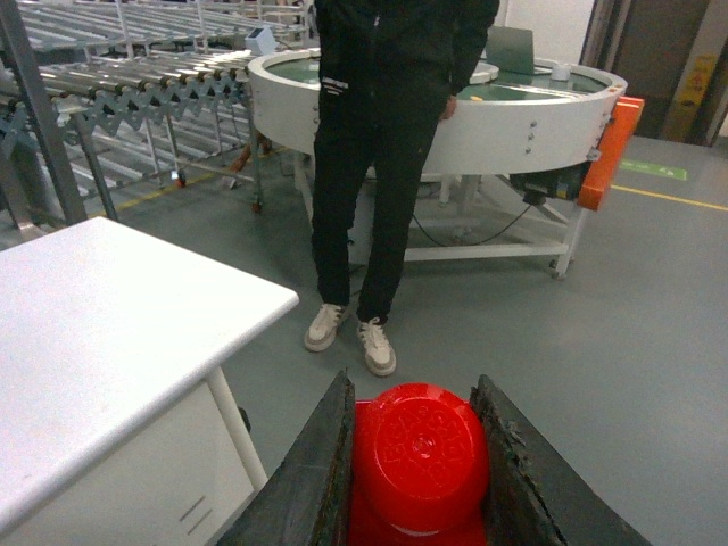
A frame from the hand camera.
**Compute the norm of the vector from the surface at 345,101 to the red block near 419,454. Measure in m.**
1.332 metres.

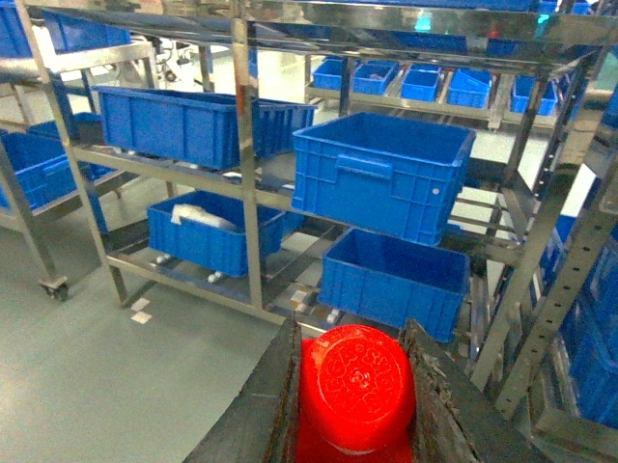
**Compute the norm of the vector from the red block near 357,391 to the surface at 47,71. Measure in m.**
1.352 metres.

